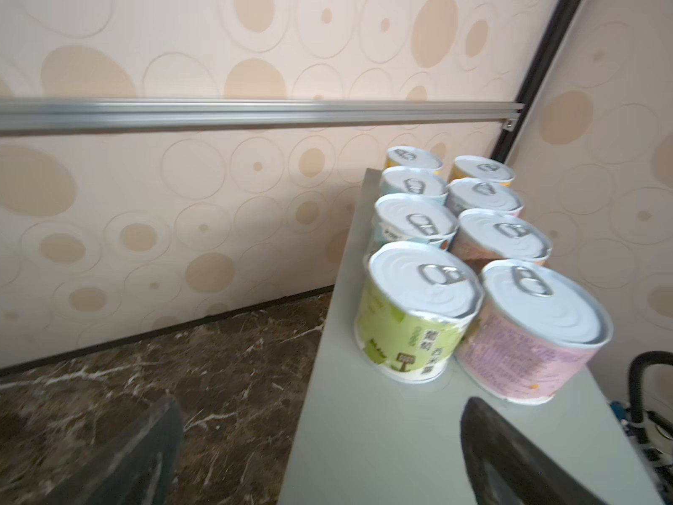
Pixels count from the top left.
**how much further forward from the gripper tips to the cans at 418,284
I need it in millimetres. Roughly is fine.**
approximately 95 millimetres

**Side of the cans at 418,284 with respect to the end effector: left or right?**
right

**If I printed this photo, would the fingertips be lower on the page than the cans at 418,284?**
yes

